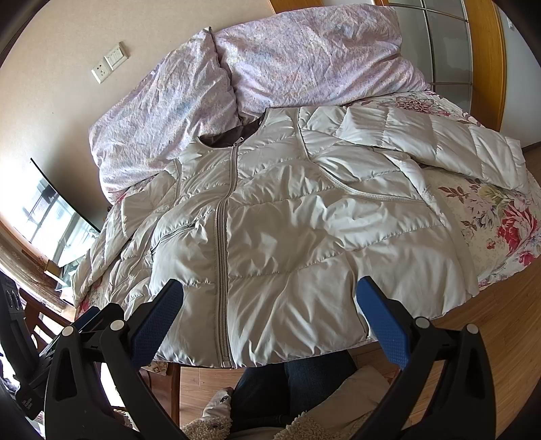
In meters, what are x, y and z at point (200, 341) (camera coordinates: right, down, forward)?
(-0.072, 0.125, 0.180)

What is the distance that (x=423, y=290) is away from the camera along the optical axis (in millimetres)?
143

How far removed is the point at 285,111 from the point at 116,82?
68.1 cm

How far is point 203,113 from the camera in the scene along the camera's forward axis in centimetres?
50.3

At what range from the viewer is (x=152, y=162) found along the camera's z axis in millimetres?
569

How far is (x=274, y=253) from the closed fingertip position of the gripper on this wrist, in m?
0.108

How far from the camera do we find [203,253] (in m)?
0.247

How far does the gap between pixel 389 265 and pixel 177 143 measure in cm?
60.3

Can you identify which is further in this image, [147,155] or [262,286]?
[147,155]

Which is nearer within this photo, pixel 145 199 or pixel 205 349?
pixel 205 349

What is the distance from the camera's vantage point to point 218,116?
1.661 feet

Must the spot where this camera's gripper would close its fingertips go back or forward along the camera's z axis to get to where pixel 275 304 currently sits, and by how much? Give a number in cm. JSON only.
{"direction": "forward", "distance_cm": 6.2}

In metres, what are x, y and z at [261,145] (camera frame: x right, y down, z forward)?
(-0.017, -0.161, 0.429)

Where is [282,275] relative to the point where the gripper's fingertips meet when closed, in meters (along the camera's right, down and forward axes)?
(0.013, 0.023, 0.092)

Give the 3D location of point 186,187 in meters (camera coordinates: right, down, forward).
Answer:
(-0.185, -0.073, 0.433)

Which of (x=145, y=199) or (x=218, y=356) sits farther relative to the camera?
(x=145, y=199)

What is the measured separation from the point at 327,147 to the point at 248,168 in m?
0.153

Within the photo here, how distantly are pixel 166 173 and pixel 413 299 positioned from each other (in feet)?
1.912

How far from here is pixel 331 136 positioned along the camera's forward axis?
34.7 centimetres

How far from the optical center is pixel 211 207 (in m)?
0.290

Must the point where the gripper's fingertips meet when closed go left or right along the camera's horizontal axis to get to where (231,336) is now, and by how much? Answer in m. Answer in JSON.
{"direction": "left", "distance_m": 0.039}

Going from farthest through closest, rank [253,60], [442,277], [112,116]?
[112,116] > [253,60] > [442,277]

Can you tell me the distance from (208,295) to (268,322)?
0.255 ft

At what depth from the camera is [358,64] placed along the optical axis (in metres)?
0.397

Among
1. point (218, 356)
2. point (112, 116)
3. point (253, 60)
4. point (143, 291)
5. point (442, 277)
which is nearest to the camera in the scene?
point (442, 277)

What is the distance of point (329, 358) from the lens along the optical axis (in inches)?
13.52

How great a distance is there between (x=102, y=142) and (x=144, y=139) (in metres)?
0.225
